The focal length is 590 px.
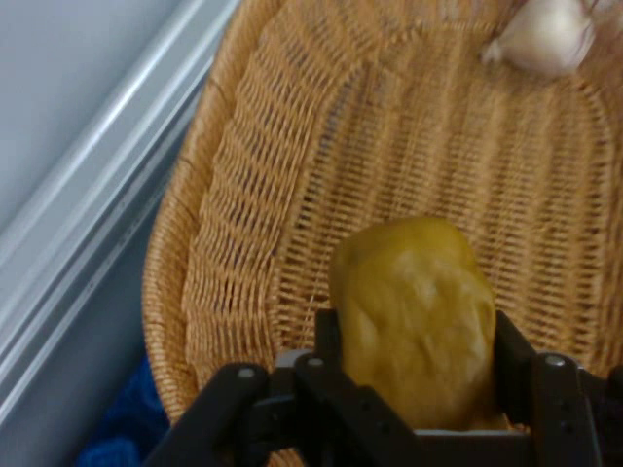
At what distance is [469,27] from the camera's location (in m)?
0.375

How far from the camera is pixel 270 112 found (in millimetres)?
339

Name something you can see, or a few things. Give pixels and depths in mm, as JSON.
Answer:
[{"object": "garlic bulb", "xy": [544, 38], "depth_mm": 329}, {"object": "fruit", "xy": [414, 311], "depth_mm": 155}]

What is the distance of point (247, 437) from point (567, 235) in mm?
249

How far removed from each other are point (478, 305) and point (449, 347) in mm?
14

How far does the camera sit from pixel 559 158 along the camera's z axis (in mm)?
335

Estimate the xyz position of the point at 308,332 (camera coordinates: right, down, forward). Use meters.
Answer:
(-0.002, 0.053, 0.311)

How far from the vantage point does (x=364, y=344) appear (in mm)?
154

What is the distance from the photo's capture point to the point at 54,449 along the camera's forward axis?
521 millimetres

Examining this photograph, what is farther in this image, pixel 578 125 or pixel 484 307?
pixel 578 125

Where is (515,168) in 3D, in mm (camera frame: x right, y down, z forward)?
(115, -36, 336)

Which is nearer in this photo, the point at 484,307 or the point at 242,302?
the point at 484,307

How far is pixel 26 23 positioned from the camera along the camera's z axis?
1.311ft

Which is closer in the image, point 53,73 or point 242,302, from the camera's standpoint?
point 242,302

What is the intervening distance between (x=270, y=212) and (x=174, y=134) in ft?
0.591

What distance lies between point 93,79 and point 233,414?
398 millimetres

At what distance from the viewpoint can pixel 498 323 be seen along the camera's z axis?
0.527 ft

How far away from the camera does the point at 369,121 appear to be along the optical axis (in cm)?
35.7
